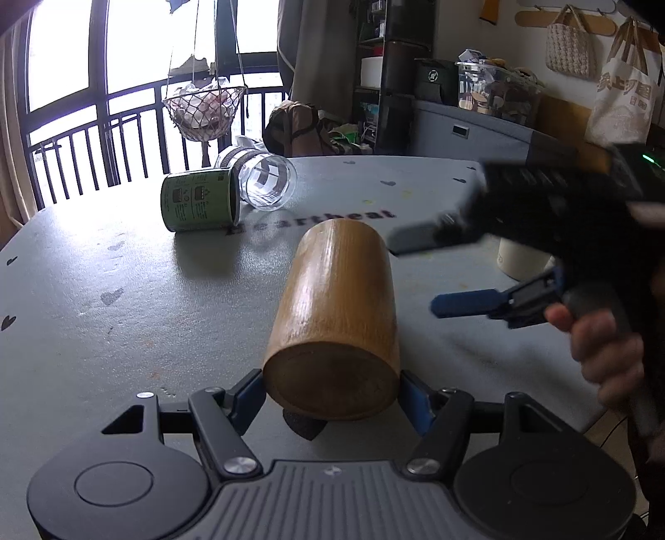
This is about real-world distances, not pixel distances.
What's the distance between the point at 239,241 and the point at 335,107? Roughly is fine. Taking depth into account, the point at 239,241 and the point at 335,107 are 67 inches apart.
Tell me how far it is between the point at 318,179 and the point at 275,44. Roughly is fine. The Euclidean distance from the point at 318,179 to the point at 275,44 measures 66 inches.
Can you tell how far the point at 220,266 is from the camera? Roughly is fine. The distance between the lens and the point at 220,266 is 11 inches.
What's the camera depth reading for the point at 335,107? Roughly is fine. The point at 335,107 lies at roughly 64 inches from the camera.
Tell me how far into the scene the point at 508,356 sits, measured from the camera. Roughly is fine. The depth of the point at 508,356 is 8 inches.
